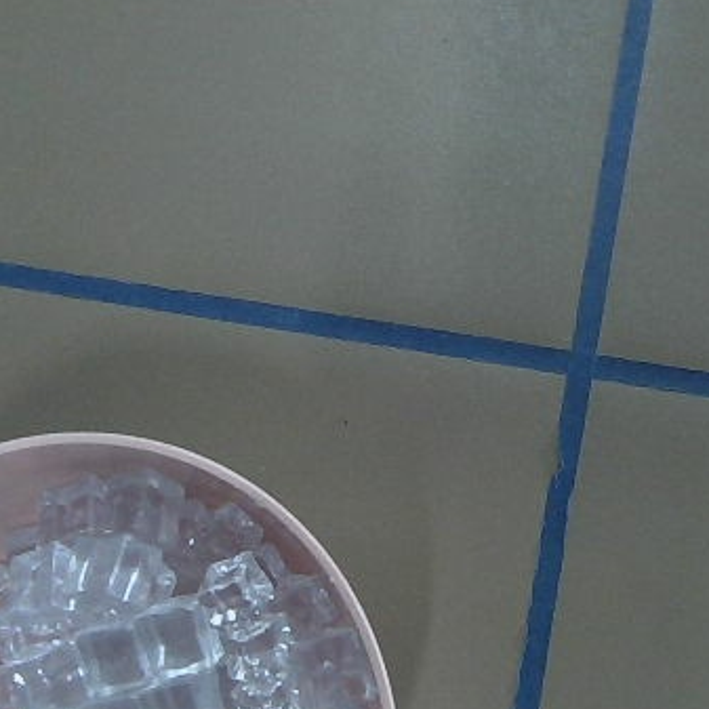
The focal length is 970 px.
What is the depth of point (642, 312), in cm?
39.2
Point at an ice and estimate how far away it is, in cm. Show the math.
Pixel: (177, 640)
Opposite edges: (164, 602), (190, 671)
Size in the image = √((190 − 164)² + (671 − 602)²) = 74 px
Physical size ≈ 2.5 cm
Distance = focal length × physical size ÷ size in the image = 970 × 2.5 ÷ 74 = 32.8 cm
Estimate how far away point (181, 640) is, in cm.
33.1
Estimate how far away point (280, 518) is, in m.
0.298
